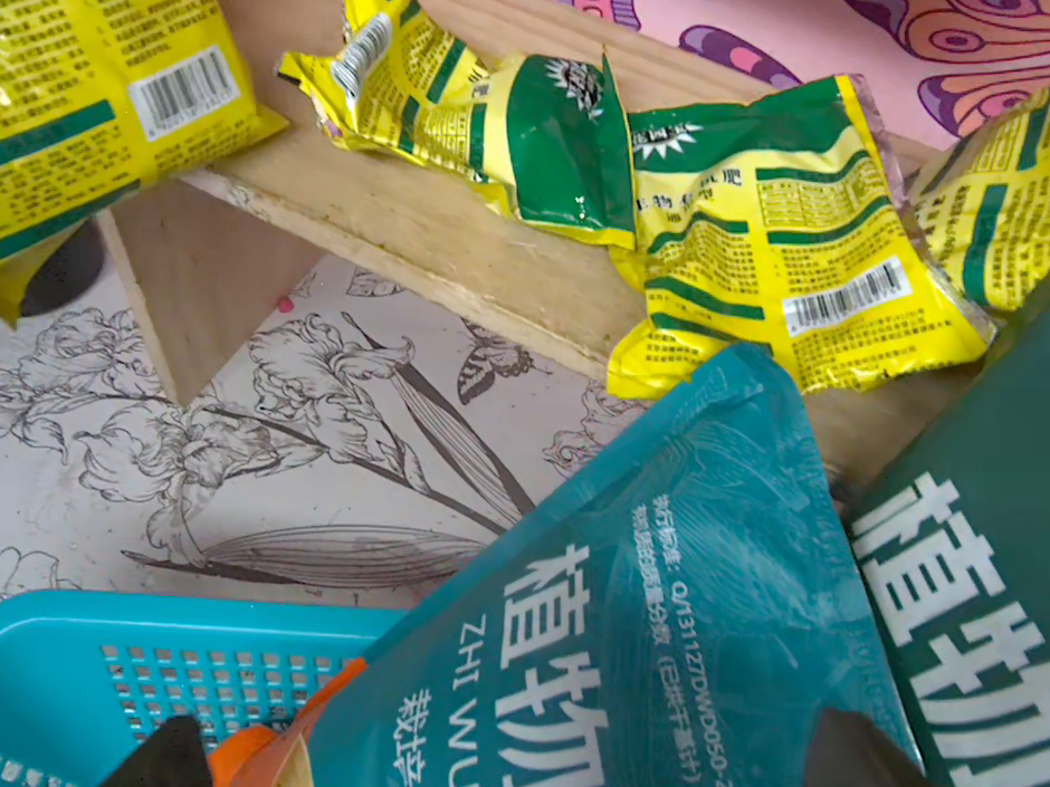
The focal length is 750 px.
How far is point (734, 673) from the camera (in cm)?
19.2
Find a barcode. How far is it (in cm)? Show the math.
Location: (196, 85)
Edge pixels: (139, 115), (230, 70)
Span in the image = √((230 - 139)² + (115 - 70)²) = 102 px
Real span ≈ 3.3 cm
Depth = focal length × real span / span in the image = 750 × 3.3 / 102 = 24.3 cm
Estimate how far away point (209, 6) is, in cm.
25.1
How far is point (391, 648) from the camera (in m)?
0.275
